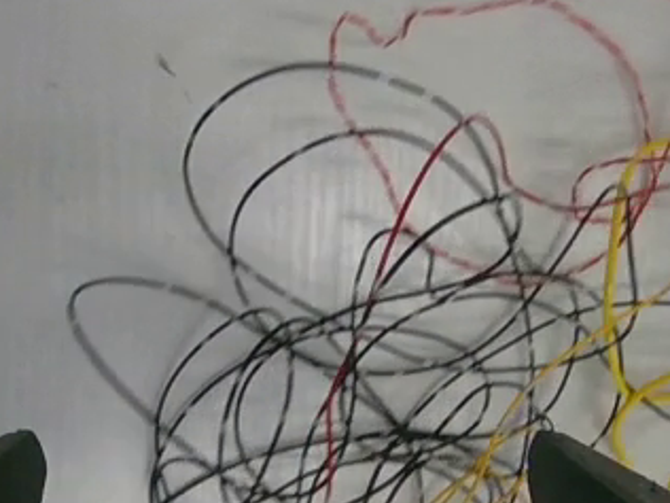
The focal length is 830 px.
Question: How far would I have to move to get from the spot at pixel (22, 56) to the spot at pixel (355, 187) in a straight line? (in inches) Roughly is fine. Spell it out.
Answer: four inches

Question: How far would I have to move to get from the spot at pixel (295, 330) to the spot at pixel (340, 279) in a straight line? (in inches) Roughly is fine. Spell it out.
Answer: one inch

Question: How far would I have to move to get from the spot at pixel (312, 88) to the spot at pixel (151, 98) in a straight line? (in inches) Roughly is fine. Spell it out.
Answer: two inches

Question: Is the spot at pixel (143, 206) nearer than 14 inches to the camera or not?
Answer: yes

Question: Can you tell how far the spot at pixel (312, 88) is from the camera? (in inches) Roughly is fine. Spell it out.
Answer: ten inches

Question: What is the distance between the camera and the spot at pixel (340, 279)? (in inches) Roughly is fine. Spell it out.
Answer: eleven inches

